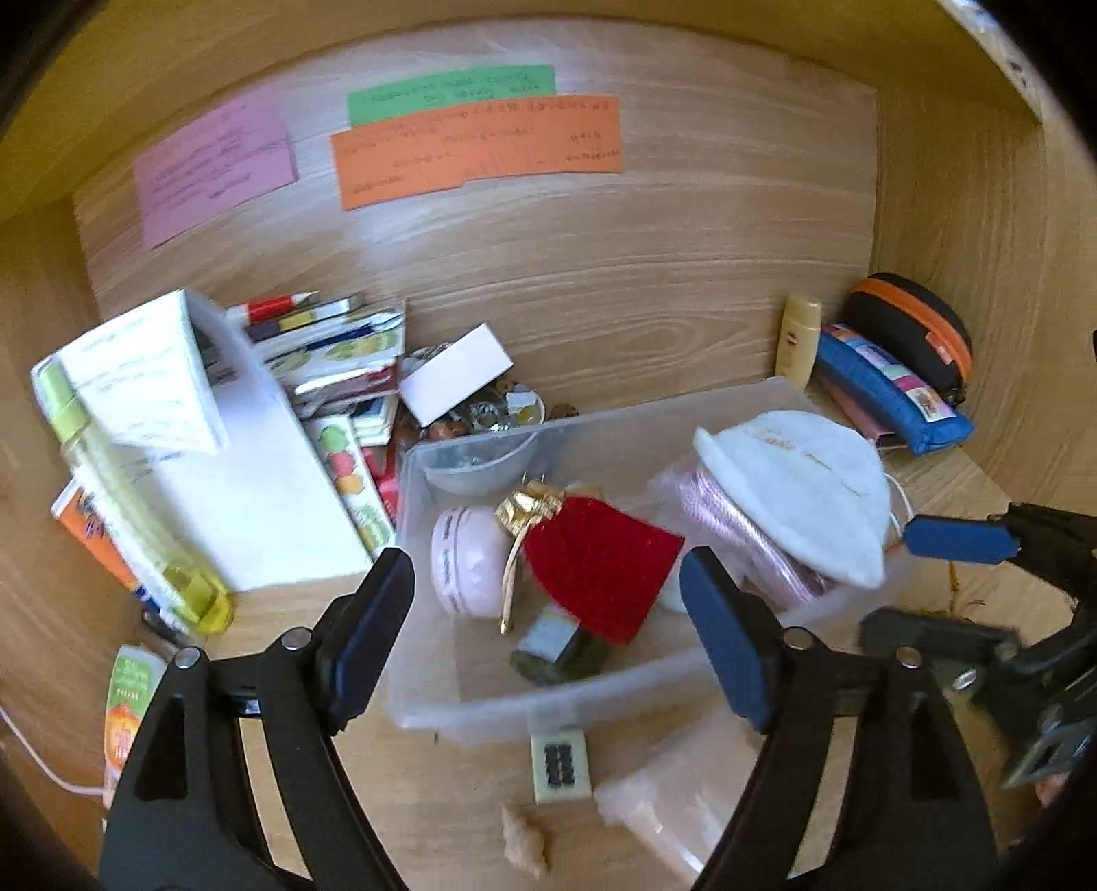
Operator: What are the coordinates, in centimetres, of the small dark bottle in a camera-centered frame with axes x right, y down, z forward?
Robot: [0.5, 8.9, 16.6]
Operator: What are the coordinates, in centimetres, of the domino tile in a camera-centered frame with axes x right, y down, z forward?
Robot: [0.5, 14.2, 14.7]
